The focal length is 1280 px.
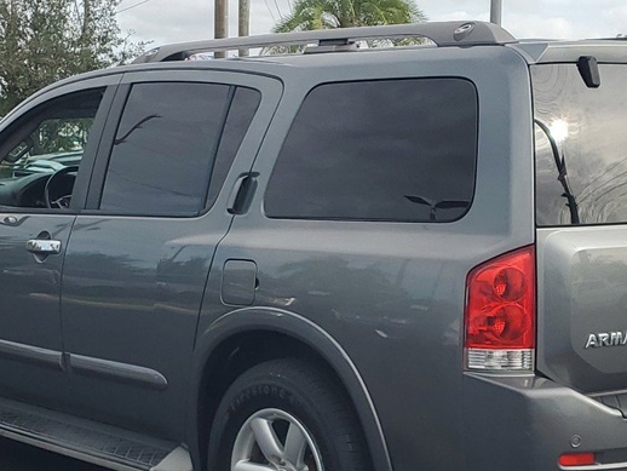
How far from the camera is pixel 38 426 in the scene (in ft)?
18.3

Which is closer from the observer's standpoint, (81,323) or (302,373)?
(302,373)

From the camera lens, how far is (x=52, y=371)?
18.0ft

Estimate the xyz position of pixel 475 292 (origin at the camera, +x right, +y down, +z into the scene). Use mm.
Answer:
(494, 174, 3907)

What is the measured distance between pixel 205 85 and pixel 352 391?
1636mm

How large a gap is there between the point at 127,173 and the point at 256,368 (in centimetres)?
125

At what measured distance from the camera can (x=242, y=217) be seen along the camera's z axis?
15.6ft

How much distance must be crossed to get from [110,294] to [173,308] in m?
0.41

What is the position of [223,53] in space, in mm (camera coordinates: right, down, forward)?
(-442, -889, 6305)

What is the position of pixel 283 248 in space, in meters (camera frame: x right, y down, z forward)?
(-0.10, 0.05, 4.51)

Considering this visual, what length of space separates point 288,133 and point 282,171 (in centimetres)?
14

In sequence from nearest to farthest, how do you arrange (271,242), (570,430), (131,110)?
(570,430), (271,242), (131,110)

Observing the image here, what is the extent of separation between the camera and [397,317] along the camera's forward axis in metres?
4.06

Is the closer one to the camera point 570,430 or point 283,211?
point 570,430

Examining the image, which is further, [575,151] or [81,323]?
[81,323]

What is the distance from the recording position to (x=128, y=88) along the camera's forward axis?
5.55 meters

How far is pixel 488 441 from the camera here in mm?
3878

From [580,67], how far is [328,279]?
3.56ft

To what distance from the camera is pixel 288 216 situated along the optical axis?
182 inches

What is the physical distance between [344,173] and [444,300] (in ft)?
2.49

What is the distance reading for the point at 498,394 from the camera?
12.6 feet

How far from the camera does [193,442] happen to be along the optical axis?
4849mm

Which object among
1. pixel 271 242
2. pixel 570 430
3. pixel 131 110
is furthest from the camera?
pixel 131 110
